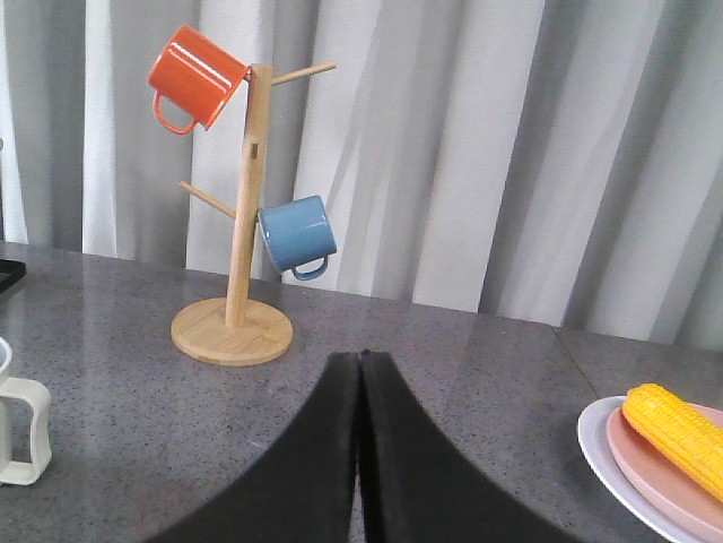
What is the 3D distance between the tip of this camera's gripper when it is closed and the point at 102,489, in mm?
365

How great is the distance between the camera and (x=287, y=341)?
60.6cm

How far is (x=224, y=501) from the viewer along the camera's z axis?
0.209ft

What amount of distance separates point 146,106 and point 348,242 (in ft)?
0.994

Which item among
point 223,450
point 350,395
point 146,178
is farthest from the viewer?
point 146,178

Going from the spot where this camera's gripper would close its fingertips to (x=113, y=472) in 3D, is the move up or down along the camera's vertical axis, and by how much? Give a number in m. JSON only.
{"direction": "down", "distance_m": 0.126}

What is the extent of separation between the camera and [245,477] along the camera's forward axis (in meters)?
0.070

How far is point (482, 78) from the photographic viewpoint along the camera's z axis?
0.654 meters

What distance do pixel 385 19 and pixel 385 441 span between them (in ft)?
2.024

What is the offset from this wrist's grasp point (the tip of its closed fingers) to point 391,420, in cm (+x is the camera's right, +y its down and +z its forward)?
(0.3, -0.7, -3.2)

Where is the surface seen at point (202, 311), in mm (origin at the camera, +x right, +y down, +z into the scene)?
(-185, 59, 631)

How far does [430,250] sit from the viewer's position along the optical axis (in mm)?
744

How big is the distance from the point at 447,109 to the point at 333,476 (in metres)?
0.656

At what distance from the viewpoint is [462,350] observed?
67.6 centimetres

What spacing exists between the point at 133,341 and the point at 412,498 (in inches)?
22.35

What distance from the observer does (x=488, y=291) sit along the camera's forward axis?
0.788m

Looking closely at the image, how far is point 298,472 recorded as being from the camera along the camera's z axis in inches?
2.79

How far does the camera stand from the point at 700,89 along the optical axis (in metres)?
0.659

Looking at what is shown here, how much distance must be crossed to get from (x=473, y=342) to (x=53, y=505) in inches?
18.76

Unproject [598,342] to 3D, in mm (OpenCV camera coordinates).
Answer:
(316, 112, 757)

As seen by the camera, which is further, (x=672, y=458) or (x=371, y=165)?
(x=371, y=165)

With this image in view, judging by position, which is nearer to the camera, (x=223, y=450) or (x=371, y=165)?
(x=223, y=450)

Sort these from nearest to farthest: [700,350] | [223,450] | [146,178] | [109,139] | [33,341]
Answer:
[223,450], [33,341], [109,139], [146,178], [700,350]

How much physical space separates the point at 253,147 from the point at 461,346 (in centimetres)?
34.7

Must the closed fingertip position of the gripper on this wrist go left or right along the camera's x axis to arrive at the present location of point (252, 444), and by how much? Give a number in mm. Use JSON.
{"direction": "left", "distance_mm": 96}

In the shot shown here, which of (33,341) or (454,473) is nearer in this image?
(454,473)

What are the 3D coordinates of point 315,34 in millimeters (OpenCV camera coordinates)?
(-59, -266, 656)
